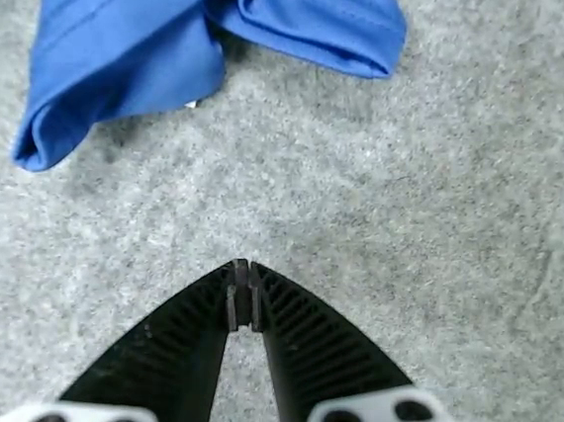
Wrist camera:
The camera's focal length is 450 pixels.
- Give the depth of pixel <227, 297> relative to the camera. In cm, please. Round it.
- around 12 centimetres
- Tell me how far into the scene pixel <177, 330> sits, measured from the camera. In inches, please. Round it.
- around 4 inches
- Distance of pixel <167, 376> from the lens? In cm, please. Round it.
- around 9 centimetres
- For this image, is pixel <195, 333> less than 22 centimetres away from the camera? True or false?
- true
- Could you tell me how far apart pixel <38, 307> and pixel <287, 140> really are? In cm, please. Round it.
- around 11 centimetres
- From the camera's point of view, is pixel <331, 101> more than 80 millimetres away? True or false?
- true
